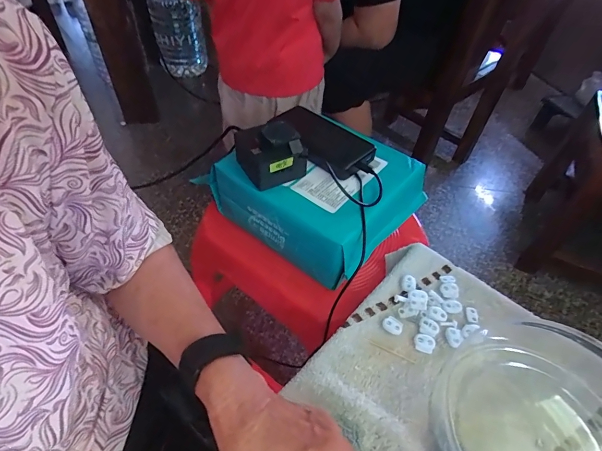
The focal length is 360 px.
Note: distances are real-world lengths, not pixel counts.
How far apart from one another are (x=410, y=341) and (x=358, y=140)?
275 millimetres

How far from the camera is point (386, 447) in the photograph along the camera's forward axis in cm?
32.2

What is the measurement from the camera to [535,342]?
390 millimetres

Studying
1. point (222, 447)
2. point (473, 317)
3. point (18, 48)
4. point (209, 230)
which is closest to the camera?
point (18, 48)

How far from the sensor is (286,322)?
49.2 centimetres

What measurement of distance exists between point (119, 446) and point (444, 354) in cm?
33.7

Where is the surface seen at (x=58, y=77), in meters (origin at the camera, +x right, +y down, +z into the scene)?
(-0.138, -0.085, 0.204)

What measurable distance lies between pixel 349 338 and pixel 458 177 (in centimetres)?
113.7

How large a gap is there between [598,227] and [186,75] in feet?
5.860

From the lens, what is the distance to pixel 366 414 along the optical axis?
33.6 centimetres

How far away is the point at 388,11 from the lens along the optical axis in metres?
0.719

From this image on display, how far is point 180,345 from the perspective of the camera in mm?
306

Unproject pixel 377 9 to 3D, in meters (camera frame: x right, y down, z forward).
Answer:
(0.157, -0.445, 0.736)

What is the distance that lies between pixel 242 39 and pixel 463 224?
87.9 centimetres

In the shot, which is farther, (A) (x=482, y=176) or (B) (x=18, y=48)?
(A) (x=482, y=176)

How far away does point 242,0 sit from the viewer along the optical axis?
25.98 inches

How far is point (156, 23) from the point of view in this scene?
5.046ft

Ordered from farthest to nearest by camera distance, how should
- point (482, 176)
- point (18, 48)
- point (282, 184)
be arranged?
point (482, 176)
point (282, 184)
point (18, 48)

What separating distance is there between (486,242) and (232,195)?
0.932 meters

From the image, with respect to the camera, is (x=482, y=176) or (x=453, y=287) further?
(x=482, y=176)

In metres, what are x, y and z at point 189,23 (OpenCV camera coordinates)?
(-0.487, -0.880, 1.561)

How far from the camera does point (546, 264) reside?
104.7 centimetres

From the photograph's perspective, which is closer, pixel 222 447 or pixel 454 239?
pixel 222 447
